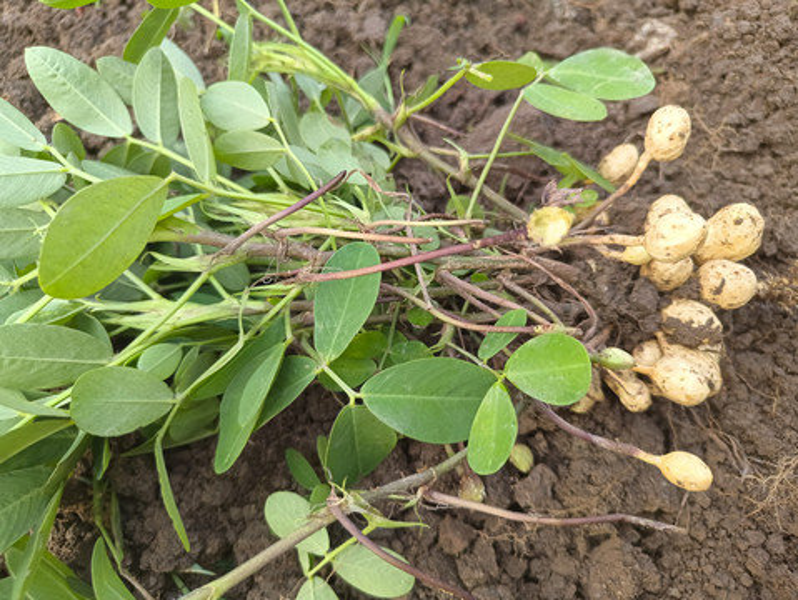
1. How wide must the gripper open to fit around the green leaf at pixel (x=428, y=397), in centimeters? Reply in plain English.
Width-wise, the green leaf at pixel (x=428, y=397) comes in at 2.6 cm.
2. For my lab report, what is the width of the plant stem at pixel (x=548, y=519), in centimeters? Reply in plain English.
The plant stem at pixel (x=548, y=519) is roughly 0.2 cm across.
3. How big is the plant stem at pixel (x=548, y=519) along its longest side, in centimeters? Reply in plain English.
The span of the plant stem at pixel (x=548, y=519) along its longest direction is 8.8 cm.
